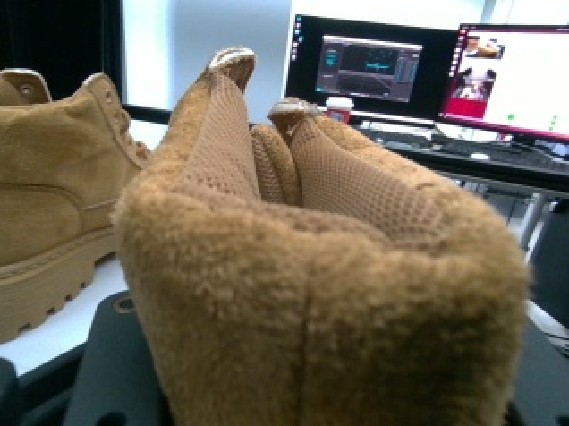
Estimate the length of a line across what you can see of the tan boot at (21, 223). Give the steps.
Actual size ≈ 16.9 cm
Endpoints: (12, 70), (27, 325)
Size in the image = √((27 - 12)² + (325 - 70)²) = 255 px
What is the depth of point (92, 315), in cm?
26.1
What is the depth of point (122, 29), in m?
1.604
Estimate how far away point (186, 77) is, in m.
1.637
